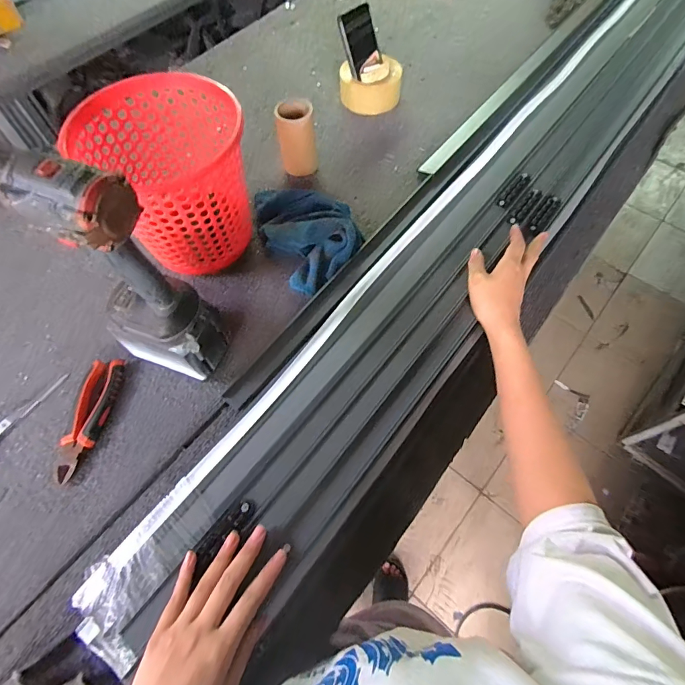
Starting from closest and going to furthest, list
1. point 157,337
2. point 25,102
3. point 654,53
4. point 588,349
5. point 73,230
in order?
point 73,230 < point 157,337 < point 654,53 < point 25,102 < point 588,349

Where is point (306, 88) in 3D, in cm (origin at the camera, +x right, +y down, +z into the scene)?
(-7.0, -49.5, 78.7)

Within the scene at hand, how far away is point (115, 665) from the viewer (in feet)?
1.234

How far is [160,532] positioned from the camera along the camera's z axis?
15.56 inches

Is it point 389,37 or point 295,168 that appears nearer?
point 295,168

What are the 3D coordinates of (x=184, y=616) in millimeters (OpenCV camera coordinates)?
(-131, 226, 334)

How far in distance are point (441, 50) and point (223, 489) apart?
0.940m

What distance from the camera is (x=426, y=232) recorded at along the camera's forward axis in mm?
562

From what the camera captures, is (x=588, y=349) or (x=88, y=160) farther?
(x=588, y=349)

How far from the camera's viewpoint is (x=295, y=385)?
1.520 ft

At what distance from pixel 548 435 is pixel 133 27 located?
1615mm

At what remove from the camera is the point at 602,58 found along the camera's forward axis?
73.1 centimetres

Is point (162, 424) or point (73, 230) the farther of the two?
point (162, 424)

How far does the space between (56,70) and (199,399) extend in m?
1.196

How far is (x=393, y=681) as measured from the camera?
0.839 feet

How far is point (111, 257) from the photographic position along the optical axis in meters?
0.338

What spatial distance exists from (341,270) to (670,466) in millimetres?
1397

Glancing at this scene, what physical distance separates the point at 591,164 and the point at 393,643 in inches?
27.21

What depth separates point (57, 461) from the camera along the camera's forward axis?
47.0cm

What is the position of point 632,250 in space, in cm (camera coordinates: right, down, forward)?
(131.8, -41.7, 183.4)

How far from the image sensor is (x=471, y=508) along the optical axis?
1.353 m

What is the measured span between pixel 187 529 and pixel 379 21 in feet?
3.434

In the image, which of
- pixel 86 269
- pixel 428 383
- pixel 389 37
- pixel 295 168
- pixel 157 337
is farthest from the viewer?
pixel 389 37
